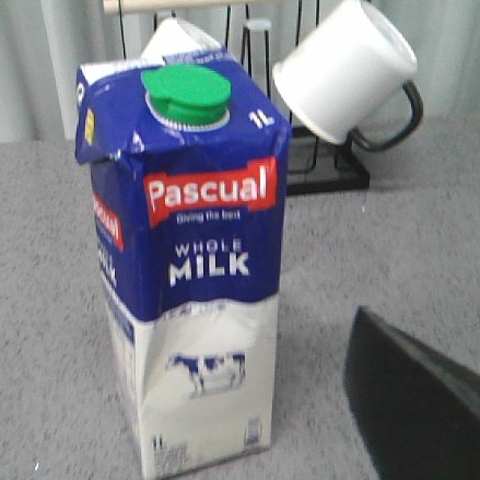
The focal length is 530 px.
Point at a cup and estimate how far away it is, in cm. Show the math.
Location: (354, 59)
Edge pixels: (310, 34), (406, 136)
Apparent span = sqrt((406 - 310)^2 + (136 - 34)^2) = 140 px
True span: about 11.9 cm
Depth = focal length * true span / apparent span = 530 * 11.9 / 140 = 45.0 cm
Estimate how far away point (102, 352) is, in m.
0.373
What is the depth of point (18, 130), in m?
0.684
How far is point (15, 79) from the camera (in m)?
0.652
